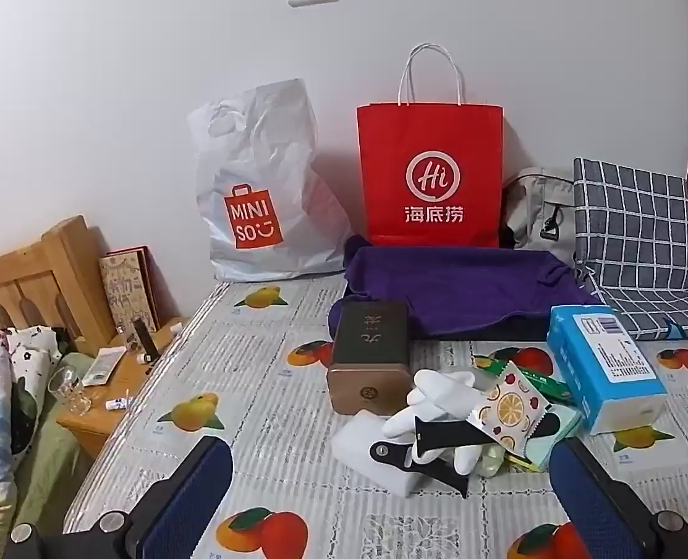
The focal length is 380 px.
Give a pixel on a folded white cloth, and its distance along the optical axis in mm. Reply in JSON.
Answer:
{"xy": [365, 456], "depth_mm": 293}

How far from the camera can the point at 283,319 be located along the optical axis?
54.4cm

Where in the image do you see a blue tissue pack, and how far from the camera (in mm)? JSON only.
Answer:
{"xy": [606, 366], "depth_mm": 306}

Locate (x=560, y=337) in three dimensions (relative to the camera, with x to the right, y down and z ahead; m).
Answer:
(0.246, 0.061, 0.381)

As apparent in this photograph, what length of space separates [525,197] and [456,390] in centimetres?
45.3

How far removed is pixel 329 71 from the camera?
0.623m

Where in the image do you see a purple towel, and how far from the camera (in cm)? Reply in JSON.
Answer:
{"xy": [460, 285], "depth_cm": 56.7}

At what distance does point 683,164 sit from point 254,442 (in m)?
0.952

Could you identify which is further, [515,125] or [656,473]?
[515,125]

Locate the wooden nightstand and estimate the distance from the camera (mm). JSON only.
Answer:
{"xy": [108, 391], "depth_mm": 704}

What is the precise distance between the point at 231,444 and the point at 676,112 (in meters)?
0.973

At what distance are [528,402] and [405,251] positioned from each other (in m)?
0.380

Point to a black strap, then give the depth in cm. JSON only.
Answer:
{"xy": [442, 438], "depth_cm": 27.3}

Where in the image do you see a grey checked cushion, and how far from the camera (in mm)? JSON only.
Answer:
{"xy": [633, 236], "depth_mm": 491}

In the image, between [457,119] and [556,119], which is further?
[556,119]

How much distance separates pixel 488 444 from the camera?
10.84 inches

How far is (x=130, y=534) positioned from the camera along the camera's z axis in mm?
58

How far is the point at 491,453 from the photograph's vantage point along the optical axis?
0.275 m

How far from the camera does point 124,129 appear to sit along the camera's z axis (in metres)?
0.720

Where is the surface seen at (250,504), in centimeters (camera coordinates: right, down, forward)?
(-9.0, 19.5, 29.0)

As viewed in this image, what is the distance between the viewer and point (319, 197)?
58.7cm

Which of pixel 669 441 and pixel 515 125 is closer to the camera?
pixel 669 441

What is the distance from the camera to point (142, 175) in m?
0.770
